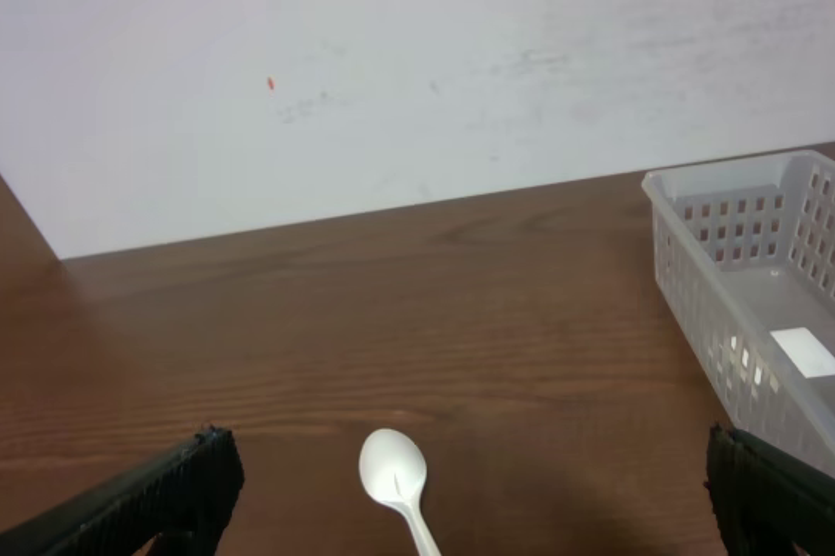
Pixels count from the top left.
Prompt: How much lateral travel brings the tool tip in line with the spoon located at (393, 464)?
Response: Laterally, the spoon located at (393, 464) lies away from the gripper tips by 1.7 inches left.

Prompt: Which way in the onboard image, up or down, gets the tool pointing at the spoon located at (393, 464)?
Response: In the camera picture, the jaws need to travel toward the spoon located at (393, 464) by going down.

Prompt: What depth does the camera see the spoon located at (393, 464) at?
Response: As far as I can tell, the spoon located at (393, 464) is 11.6 inches from the camera.

